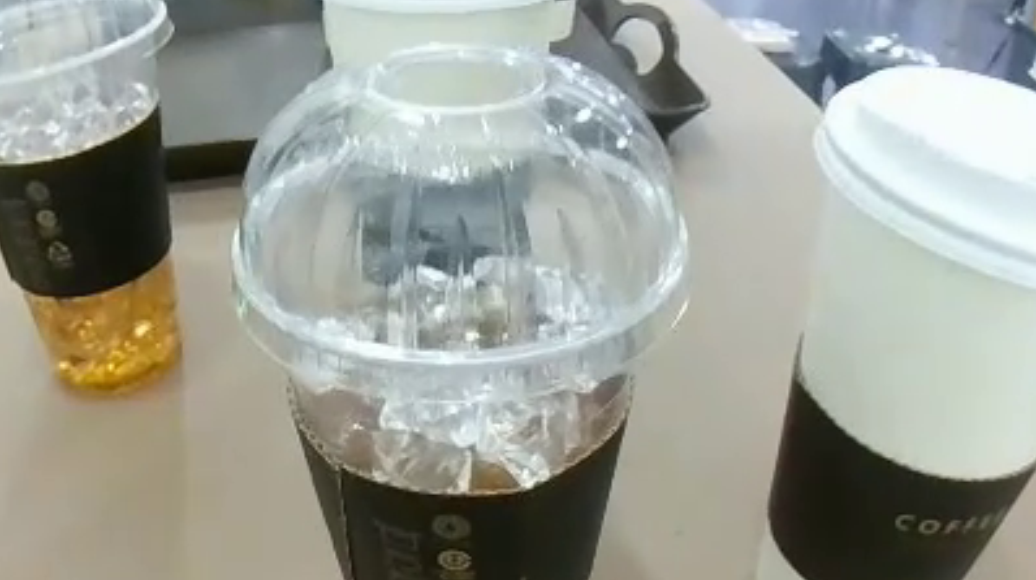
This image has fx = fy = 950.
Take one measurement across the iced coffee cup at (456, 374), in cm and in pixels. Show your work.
Real size: about 8.2 cm
Endpoints: (237, 301), (622, 430)
Apparent size = sqrt((622 - 237)^2 + (430 - 301)^2) = 406 px
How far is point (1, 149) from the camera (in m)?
0.283
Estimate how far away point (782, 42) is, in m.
2.006
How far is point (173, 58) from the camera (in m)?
0.652
